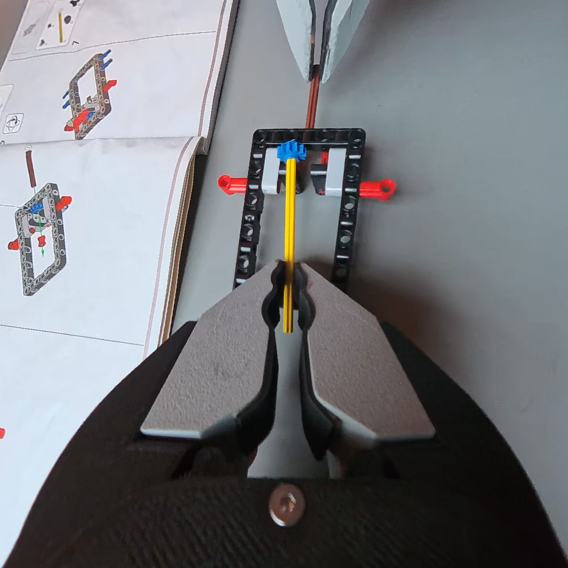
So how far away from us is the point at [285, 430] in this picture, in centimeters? 13.9 centimeters
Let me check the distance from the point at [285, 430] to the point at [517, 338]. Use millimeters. 111 millimeters
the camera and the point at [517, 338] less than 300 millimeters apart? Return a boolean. true
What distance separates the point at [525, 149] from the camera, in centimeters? 15.2 centimeters
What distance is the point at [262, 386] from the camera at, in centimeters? 7.4 centimeters
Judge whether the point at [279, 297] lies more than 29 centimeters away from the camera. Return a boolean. false
